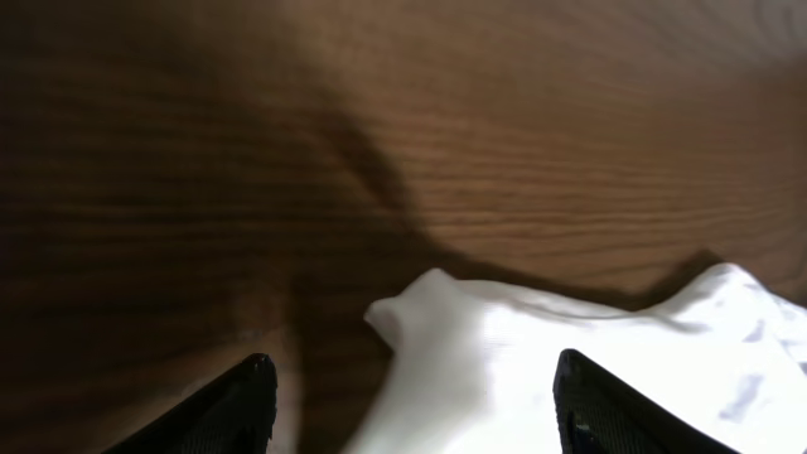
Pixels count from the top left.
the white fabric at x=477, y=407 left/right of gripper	Right.
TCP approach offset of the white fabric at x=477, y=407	3.4 cm.
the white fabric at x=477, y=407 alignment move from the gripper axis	Right 2.7 cm and down 5.2 cm.
